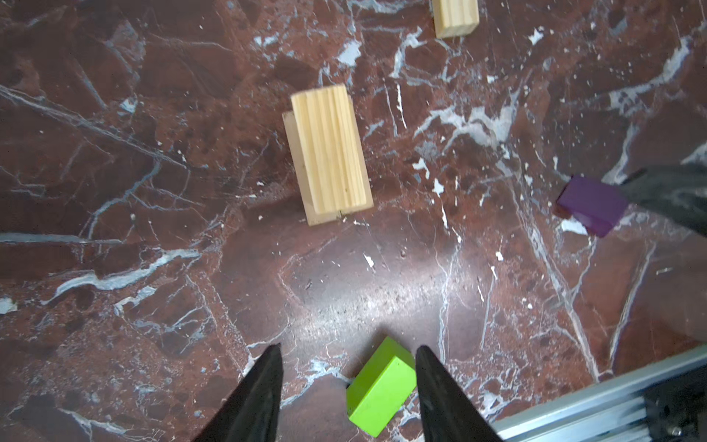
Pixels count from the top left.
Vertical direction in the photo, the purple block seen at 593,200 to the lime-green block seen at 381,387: down.
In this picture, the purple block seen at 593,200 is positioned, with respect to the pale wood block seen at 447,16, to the right.
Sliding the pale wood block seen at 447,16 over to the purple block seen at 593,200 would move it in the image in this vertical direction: down.
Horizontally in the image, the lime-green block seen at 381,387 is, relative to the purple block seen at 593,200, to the left.
